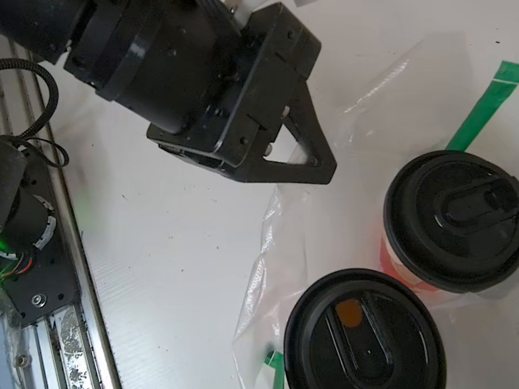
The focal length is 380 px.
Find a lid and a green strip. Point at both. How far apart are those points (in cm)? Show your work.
Lid: pixel (363, 352), depth ≈ 21.0 cm
Green strip: pixel (509, 73), depth ≈ 20.8 cm
Difference across the image ≈ 16.5 cm
Depth difference = 21.0 - 20.8 = 0.2 cm
Distance = sqrt(difference across the image^2 + depth difference^2) = sqrt(16.5^2 + 0.2^2) = 16.5 cm
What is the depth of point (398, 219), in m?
0.25
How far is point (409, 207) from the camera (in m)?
0.24
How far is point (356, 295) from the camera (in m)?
0.22
